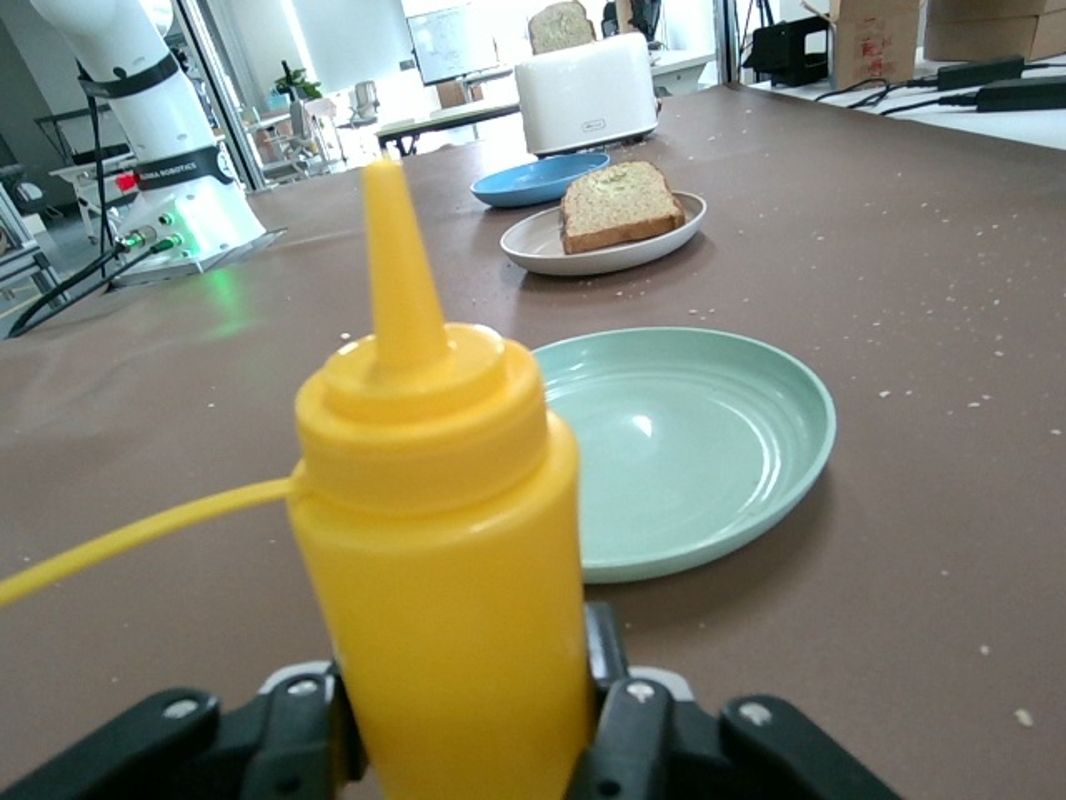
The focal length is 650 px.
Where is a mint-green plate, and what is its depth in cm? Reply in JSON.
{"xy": [705, 429], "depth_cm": 32.2}
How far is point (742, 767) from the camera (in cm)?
10.1
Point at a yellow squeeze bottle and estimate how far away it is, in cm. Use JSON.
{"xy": [435, 495], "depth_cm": 8.5}
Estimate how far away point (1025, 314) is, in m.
0.369
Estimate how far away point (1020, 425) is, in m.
0.286
